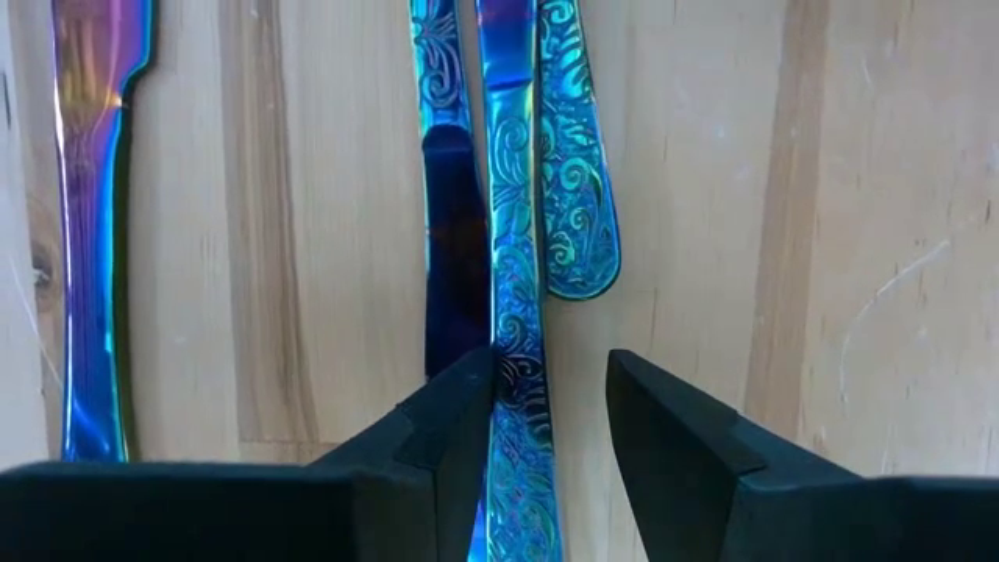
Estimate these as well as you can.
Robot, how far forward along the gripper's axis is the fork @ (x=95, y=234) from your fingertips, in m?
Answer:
Approx. 0.007 meters
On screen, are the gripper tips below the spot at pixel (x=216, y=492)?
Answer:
No
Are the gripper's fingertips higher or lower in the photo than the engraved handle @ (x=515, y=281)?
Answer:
Lower
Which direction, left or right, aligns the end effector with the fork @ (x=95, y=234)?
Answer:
Left
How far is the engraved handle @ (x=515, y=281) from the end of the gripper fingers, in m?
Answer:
Approx. 0.022 meters
